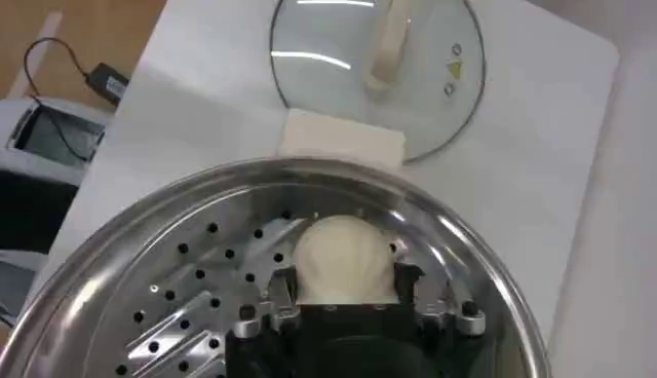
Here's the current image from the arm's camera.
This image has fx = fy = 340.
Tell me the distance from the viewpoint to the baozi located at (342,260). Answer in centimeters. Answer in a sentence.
The z-distance from the camera to the baozi located at (342,260) is 19 cm.
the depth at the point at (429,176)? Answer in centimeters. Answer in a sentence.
From where the picture was taken, the point at (429,176) is about 42 cm away.
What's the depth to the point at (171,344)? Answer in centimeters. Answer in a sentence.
The camera sees the point at (171,344) at a depth of 23 cm.
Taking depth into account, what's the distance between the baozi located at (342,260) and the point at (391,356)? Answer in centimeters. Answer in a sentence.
The vector from the baozi located at (342,260) to the point at (391,356) has a length of 9 cm.
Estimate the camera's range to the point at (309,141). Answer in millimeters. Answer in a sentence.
Looking through the camera, the point at (309,141) is about 202 mm away.
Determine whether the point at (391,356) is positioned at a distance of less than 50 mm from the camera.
No
